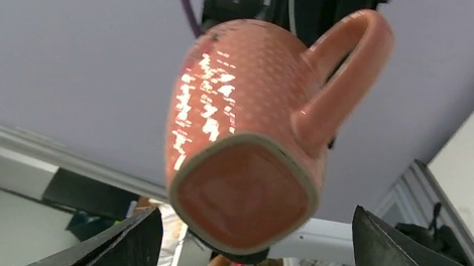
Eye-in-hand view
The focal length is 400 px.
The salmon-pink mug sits 1.5 inches from the gripper's fingertips.
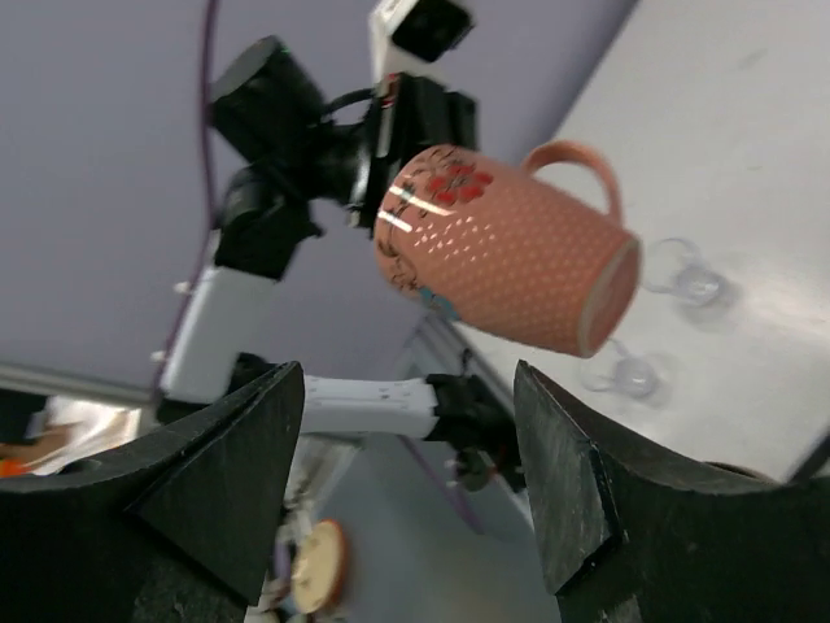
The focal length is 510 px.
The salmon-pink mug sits 3.3 inches from the gripper's fingertips.
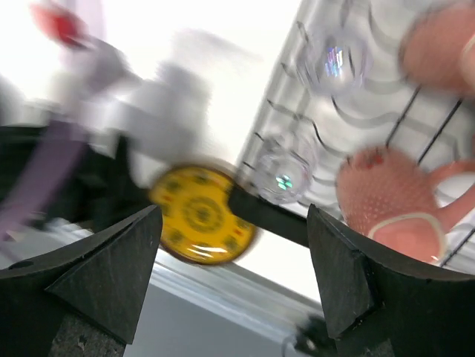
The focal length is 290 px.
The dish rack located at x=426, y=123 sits 8.9 inches from the gripper's fingertips.
